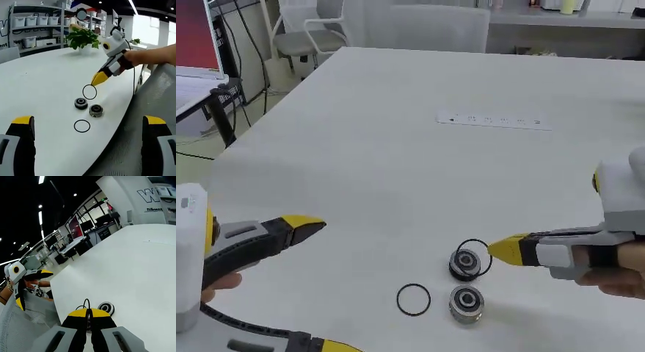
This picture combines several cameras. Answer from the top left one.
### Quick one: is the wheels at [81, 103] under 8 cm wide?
Yes.

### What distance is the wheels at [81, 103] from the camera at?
0.287 m.

